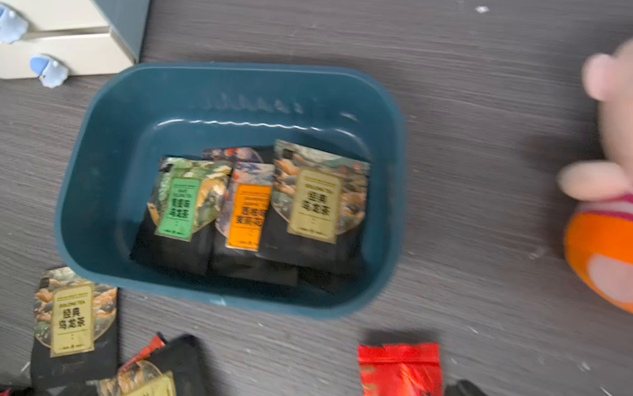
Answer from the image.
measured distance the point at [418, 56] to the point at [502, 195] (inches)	5.4
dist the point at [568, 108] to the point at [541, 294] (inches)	5.7
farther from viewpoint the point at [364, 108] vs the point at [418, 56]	point at [418, 56]
